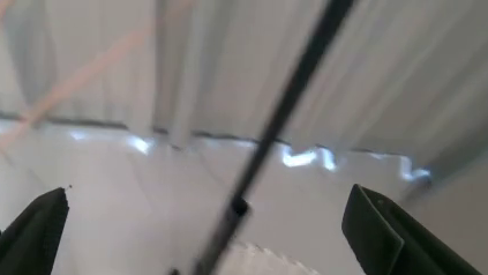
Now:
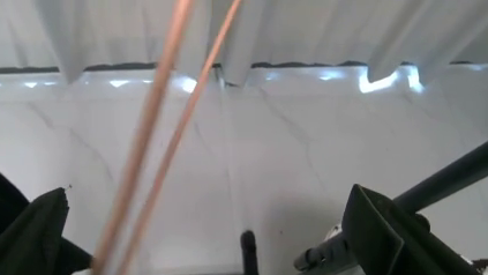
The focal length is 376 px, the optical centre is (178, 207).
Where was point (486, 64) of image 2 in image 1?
[384, 154]
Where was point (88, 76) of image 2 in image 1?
[52, 127]
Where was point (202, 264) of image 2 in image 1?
out of view
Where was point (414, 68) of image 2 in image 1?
[328, 151]
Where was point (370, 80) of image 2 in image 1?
[292, 156]
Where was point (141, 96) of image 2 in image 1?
[96, 149]
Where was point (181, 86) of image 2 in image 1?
[131, 144]
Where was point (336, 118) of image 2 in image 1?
[261, 183]
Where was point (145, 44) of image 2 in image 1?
[103, 106]
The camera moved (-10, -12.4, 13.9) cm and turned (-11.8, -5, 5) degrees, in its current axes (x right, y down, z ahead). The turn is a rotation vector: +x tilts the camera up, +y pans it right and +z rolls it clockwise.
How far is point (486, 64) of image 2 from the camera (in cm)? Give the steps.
In image 1: (384, 154)
Lens distortion: too large to triangulate
Depth ≈ 132.6 cm
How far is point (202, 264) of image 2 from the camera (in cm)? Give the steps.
In image 1: out of view, so can't triangulate
Depth ≈ 106.8 cm
